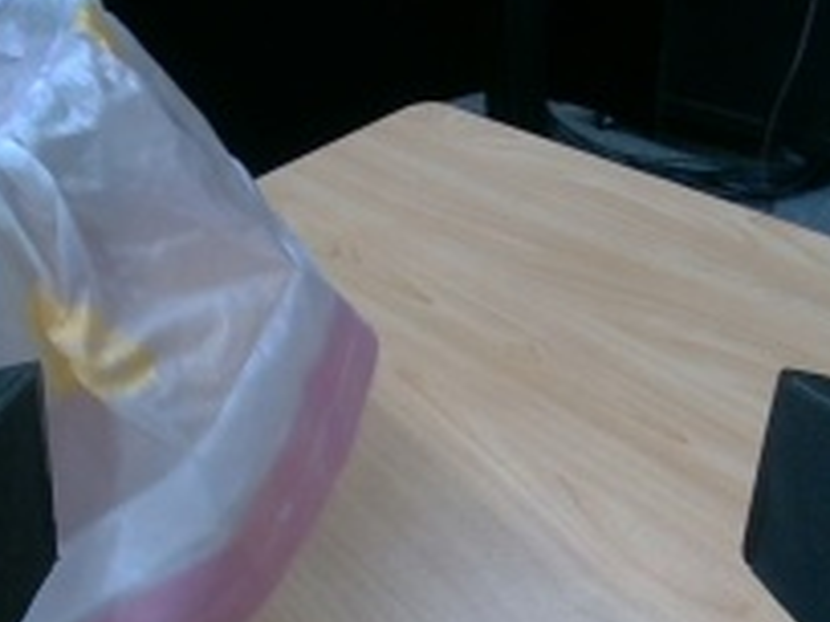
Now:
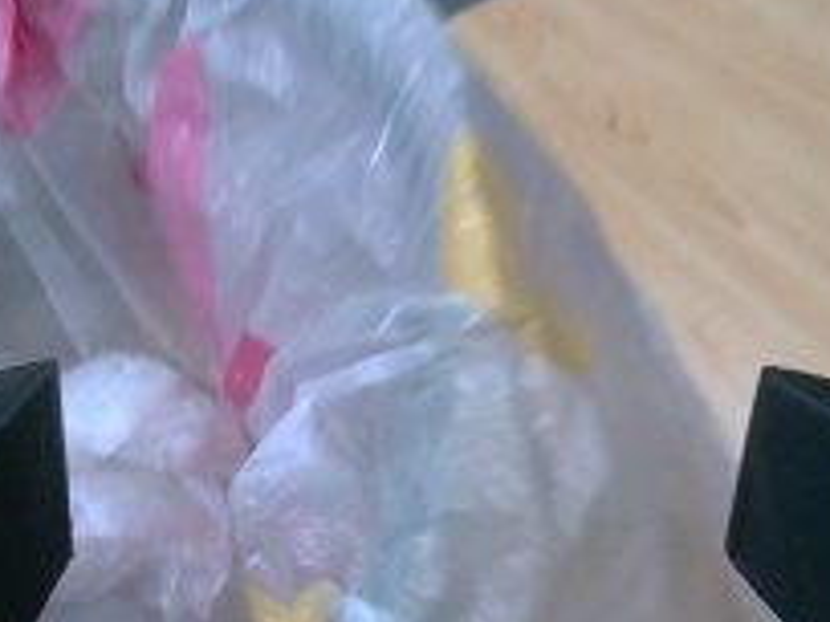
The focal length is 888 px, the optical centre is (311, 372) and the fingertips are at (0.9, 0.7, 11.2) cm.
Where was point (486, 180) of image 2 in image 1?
[94, 21]
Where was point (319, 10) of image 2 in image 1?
[32, 4]
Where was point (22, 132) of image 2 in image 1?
out of view
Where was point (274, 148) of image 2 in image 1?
[11, 80]
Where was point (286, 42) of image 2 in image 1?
[17, 26]
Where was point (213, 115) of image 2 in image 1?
out of view
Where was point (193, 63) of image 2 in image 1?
out of view
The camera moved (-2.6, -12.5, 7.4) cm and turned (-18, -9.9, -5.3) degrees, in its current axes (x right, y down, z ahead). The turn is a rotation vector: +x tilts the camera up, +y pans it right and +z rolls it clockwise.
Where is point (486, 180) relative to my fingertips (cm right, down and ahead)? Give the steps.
Same point in image 1: (94, 21)
Lens distortion: small
With the camera's turn undone = (94, 21) rotated by (18, 9.9, 5.3) degrees = (278, -362)
Disparity in y = -362 - 180 = -542 px
Pixels from centre = -362 - 372 = -734 px
Depth = (focal length * move down - pixels from centre * move ahead) / disparity = (888 * (-12.5) - (-734) * 7.4) / (-542) = (-11100 - (-5431.6)) / (-542) = -5668.4 / (-542) = 10.5 cm
Right of the camera = (x - centre x) * depth / focal length = (486 - 311) * 10.5 / 888 = 2.1 cm
Down from the camera = (y - centre y) * depth / focal length = (180 - 372) * 10.5 / 888 = -2.3 cm
Offset = (right, down, depth) - fingertips = (2.1, -2.3, 10.5) - (0.9, 0.7, 11.2) = (1.2, -3.0, -0.7) cm
Between the fingers? no
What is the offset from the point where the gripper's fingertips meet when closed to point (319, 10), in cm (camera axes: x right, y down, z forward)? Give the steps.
Same point in image 1: (32, 4)
Lens distortion: small
With the camera's turn undone = (32, 4) rotated by (18, 9.9, 5.3) degrees = (208, -385)
Disparity in y = -385 - 10 = -395 px
Pixels from centre = -385 - 372 = -757 px
Depth = (focal length * move down - pixels from centre * move ahead) / disparity = (888 * (-12.5) - (-757) * 7.4) / (-395) = (-11100 - (-5601.8)) / (-395) = -5498.2 / (-395) = 13.9 cm
Right of the camera = (x - centre x) * depth / focal length = (319 - 311) * 13.9 / 888 = 0.1 cm
Down from the camera = (y - centre y) * depth / focal length = (10 - 372) * 13.9 / 888 = -5.7 cm
Offset = (right, down, depth) - fingertips = (0.1, -5.7, 13.9) - (0.9, 0.7, 11.2) = (-0.8, -6.4, 2.7) cm
Between the fingers? no
